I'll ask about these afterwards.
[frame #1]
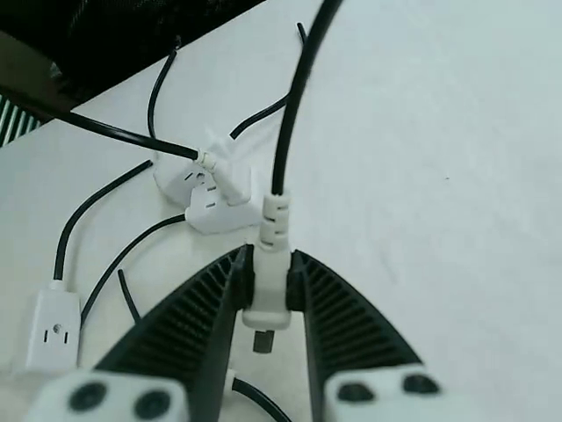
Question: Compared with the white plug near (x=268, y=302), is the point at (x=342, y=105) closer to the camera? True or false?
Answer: False

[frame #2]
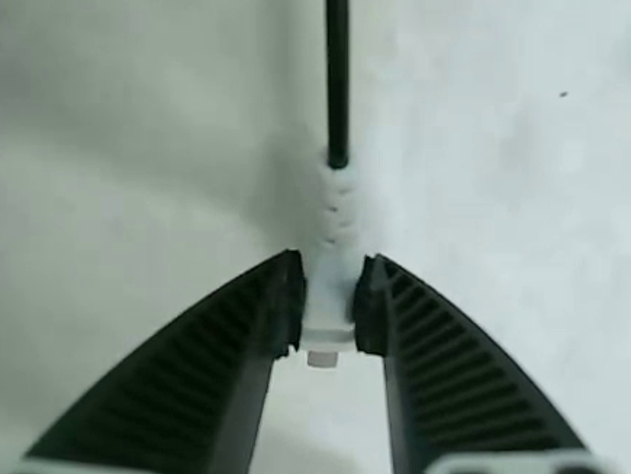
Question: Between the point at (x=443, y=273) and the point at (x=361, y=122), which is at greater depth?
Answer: The point at (x=443, y=273)

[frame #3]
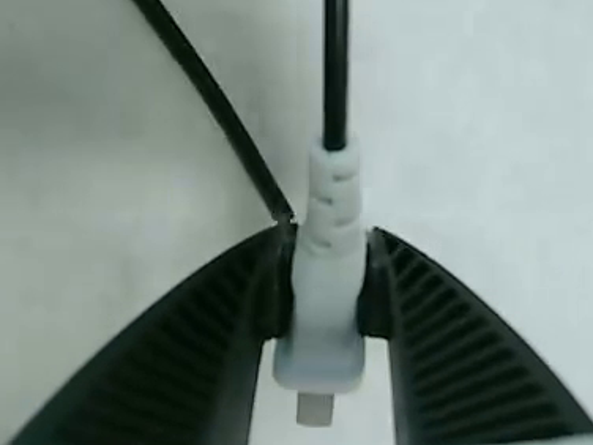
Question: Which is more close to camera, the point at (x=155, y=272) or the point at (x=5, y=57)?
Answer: The point at (x=5, y=57)

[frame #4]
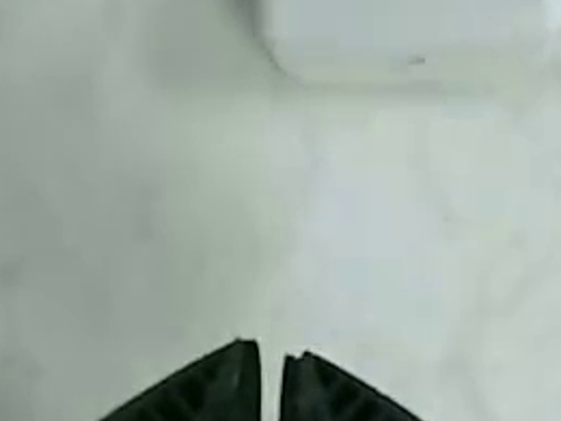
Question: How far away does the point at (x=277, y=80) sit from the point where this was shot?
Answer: ~18 cm

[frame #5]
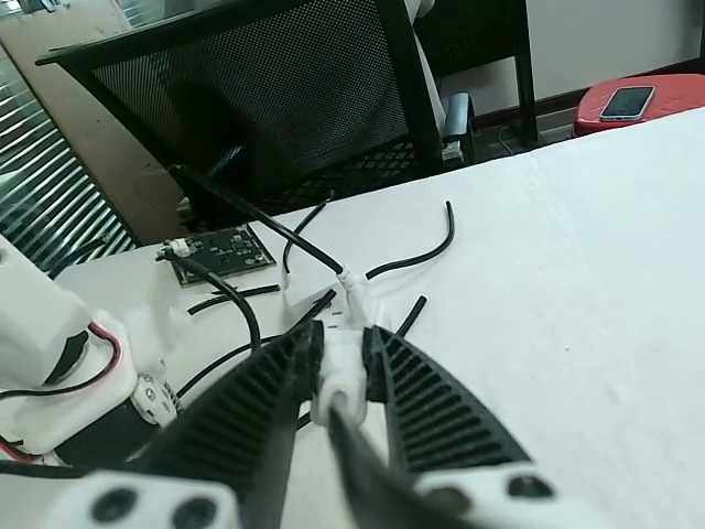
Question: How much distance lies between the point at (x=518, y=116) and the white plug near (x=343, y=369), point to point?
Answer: ~159 cm

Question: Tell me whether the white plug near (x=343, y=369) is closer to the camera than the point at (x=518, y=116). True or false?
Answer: True

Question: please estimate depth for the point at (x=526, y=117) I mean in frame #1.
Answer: ~20 cm

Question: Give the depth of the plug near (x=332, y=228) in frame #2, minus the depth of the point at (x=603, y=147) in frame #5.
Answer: -27 cm

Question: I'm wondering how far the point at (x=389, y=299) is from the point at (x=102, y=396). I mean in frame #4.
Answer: ~5 cm

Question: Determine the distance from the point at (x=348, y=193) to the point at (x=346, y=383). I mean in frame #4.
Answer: ~6 cm

